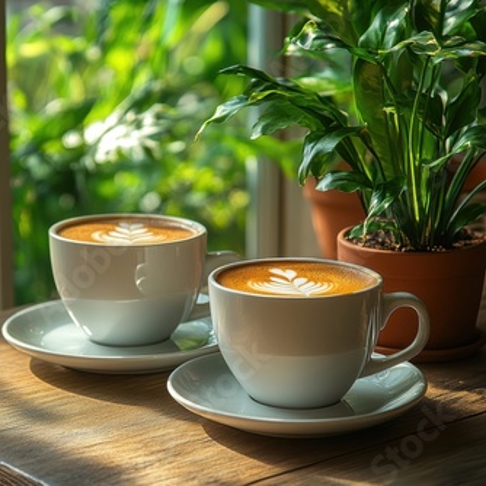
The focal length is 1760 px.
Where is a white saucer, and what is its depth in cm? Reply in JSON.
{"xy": [264, 419], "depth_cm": 99.3}
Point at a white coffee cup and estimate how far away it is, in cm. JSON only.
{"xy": [304, 328], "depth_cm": 99.5}
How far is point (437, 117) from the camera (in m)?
1.14
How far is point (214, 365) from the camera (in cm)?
109.3
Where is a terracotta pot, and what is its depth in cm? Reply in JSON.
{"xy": [435, 290], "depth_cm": 113.9}
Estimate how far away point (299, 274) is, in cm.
105.9
